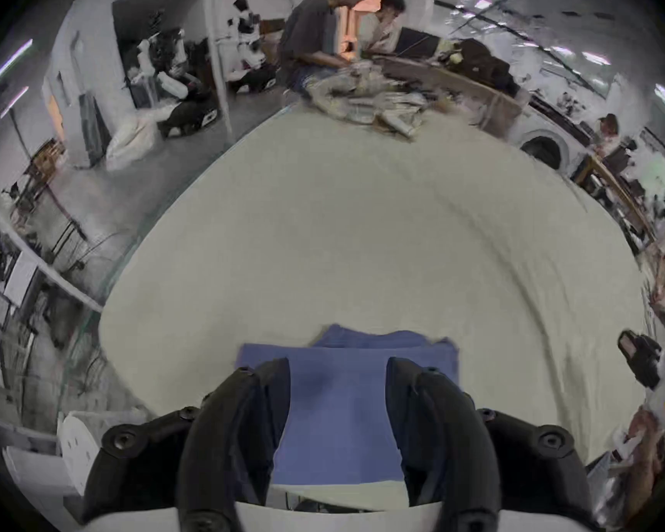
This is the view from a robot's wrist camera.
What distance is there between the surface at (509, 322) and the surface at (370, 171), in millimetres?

367 millimetres.

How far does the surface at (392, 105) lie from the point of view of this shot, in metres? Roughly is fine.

0.49 metres.

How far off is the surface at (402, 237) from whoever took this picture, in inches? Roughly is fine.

13 inches.

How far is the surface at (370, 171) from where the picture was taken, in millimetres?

401 millimetres.

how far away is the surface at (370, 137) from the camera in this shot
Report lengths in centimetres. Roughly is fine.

47 centimetres.

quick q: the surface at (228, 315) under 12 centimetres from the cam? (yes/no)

No.

